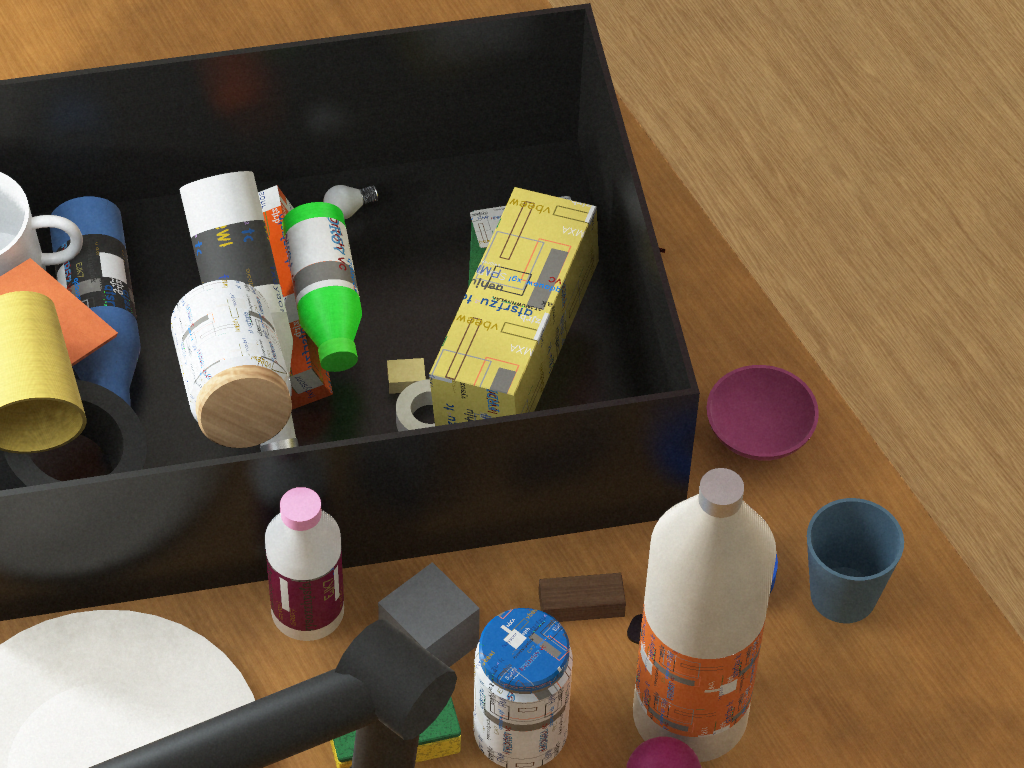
Question: Camera-wise, the jar at pixel <522, 688> or the bulb at pixel <350, 198>, which is closer?
Answer: the jar

Question: Which is at less depth: the bowl at pixel <762, 412> or the point at <782, 65>?
Answer: the bowl at pixel <762, 412>

Question: what depth is the block at pixel <434, 614> at
Answer: 7.4 feet

Question: distance from camera to the point at <127, 106>?
Answer: 8.0 feet

Question: Check whether the point at <836, 35> lies at a greater depth than the point at <267, 597>. True or false?
Answer: true

Question: From the viewpoint of this shot, is the point at <732, 59> under 18 feet away? True or false?
Answer: true

Question: From the camera, how far is the point at <5, 129>?
Answer: 8.0 feet

